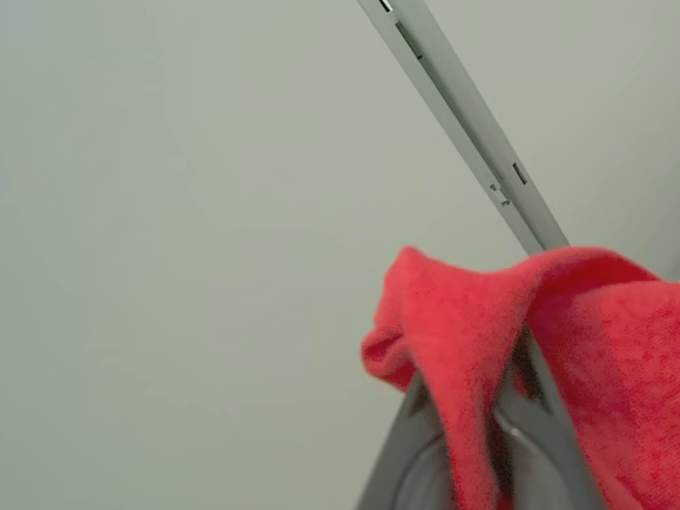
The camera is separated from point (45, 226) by 23.0 inches.
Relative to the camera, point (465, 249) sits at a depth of 31.0 inches.
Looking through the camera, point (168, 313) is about 24.9 inches away.
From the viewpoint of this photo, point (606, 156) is 36.6 inches away.
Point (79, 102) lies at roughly 23.7 inches from the camera.
